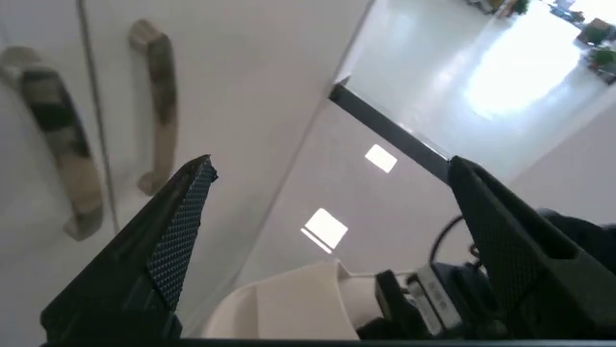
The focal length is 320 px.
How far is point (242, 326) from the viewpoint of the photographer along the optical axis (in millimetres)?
261

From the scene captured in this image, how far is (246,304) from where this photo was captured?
0.904ft

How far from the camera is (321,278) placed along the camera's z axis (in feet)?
0.911

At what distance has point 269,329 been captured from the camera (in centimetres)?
24.8

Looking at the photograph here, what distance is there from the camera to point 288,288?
0.893 feet

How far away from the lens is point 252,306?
270 millimetres

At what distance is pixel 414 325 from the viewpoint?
238mm

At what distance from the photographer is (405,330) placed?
0.239 metres

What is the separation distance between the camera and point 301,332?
0.801 feet
